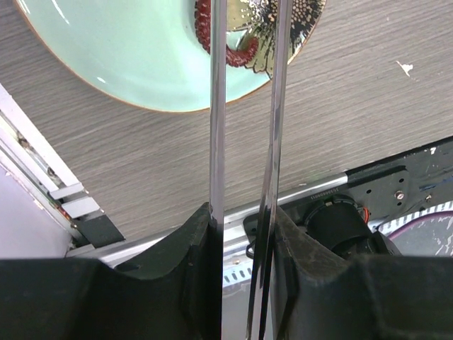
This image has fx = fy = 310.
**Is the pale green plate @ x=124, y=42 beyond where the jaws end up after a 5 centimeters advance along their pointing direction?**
Yes

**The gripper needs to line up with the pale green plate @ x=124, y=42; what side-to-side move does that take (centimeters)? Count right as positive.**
-8.0

